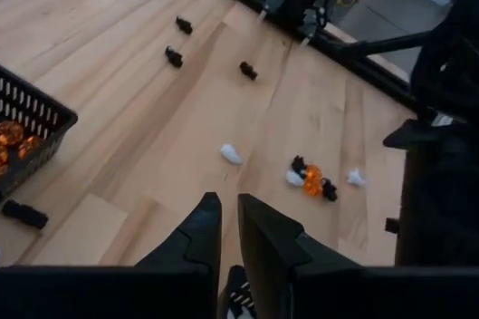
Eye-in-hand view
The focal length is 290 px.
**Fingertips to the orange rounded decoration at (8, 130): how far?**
~24.6 cm.

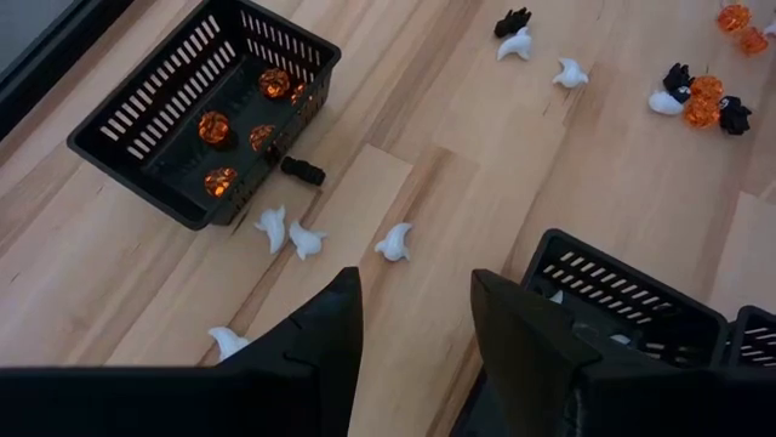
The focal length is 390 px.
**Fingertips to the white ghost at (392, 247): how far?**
~16.5 cm.

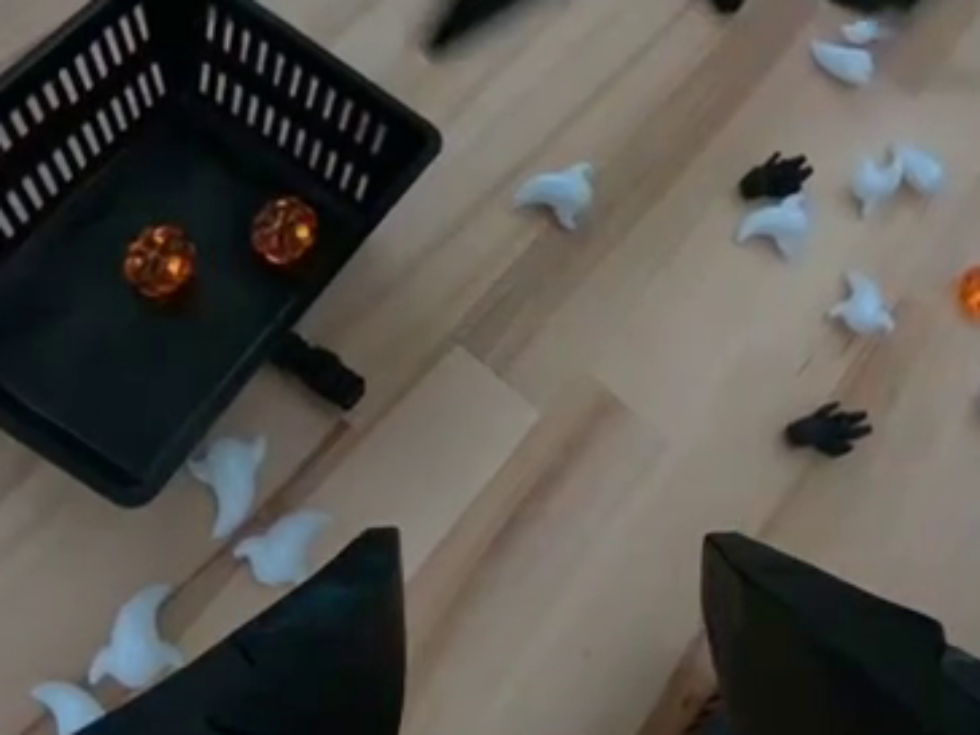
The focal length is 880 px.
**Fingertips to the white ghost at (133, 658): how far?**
~20.0 cm.

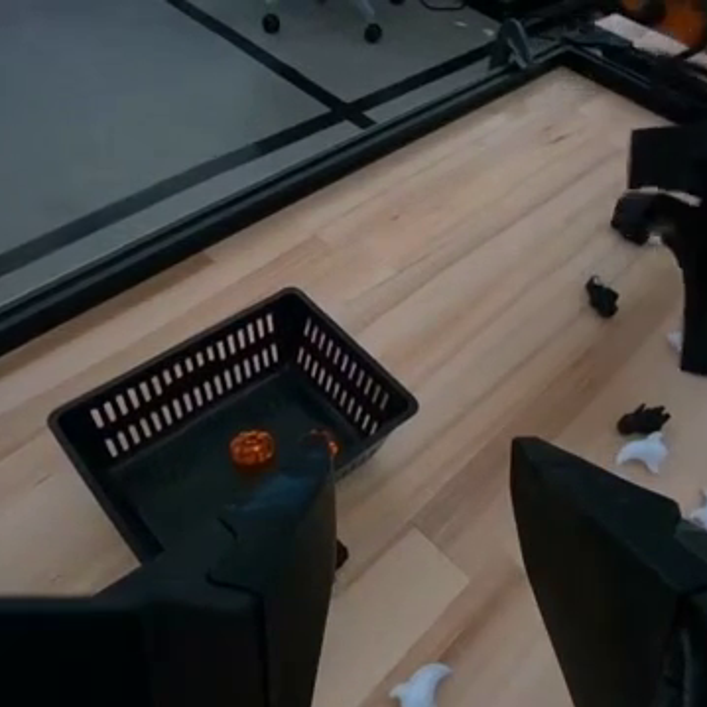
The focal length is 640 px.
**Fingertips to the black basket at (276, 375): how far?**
~30.8 cm.

